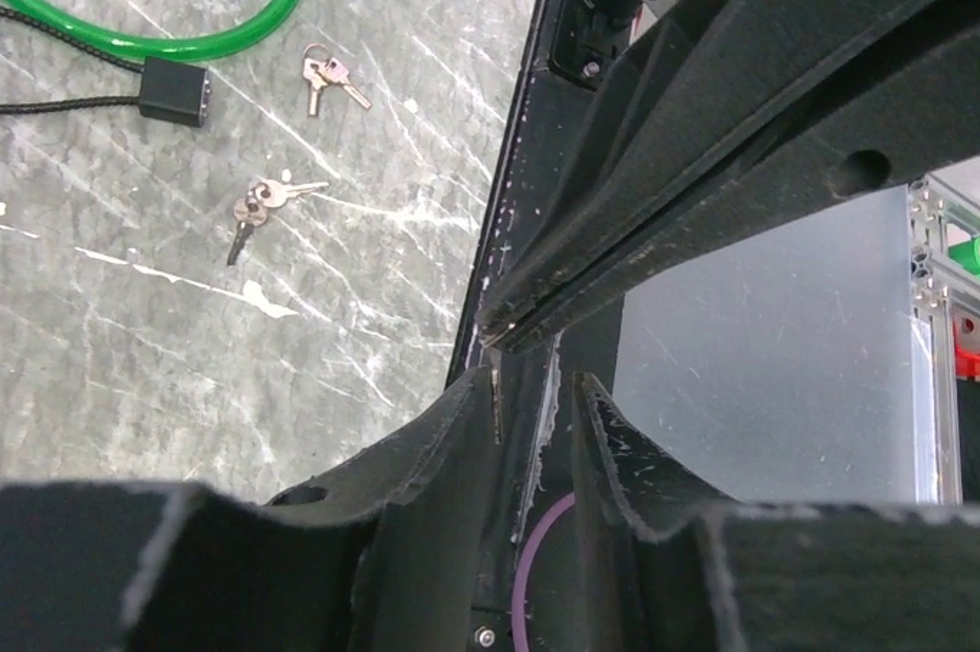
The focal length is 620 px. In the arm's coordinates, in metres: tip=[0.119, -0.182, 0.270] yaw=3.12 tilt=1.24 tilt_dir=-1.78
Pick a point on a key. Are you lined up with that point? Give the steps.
Key: at (332, 71)
Spot straight below the gripper: (342, 455)
Offset right in the picture ≈ -0.036 m
Offset up in the picture ≈ 0.254 m
Picture right, in the arm's axes = (cos(yaw), sin(yaw)) = (cos(3.12), sin(3.12)) = (-1.000, 0.022)
Picture up, in the arm's axes = (-sin(yaw), cos(yaw)) = (-0.022, -1.000)
Move = offset right * picture right + offset up * picture up = -0.036 * (-1.000, 0.022) + 0.254 * (-0.022, -1.000) = (0.030, -0.255) m
Goal = tip + move = (0.119, -0.182) + (0.030, -0.255) = (0.149, -0.437) m
Distance to move = sqrt(0.030^2 + (-0.255)^2) = 0.257 m
Lined up (within 0.02 m)? 0.257 >= 0.02, so no
